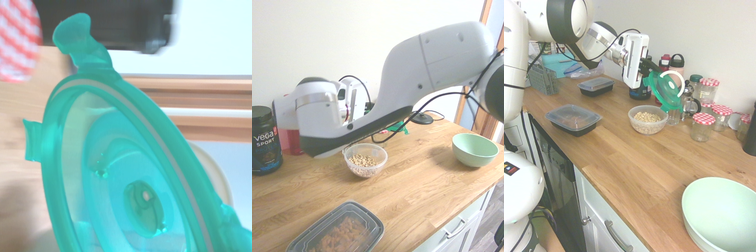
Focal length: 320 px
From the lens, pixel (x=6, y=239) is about 0.487 m away.
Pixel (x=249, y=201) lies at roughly 1.930 m from the camera.
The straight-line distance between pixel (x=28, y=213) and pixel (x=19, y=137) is 0.137 m.
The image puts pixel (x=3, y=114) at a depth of 0.443 m.
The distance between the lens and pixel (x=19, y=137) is 0.490 m.
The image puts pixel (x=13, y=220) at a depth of 0.498 m.
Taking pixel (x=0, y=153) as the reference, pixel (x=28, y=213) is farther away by 0.094 m.
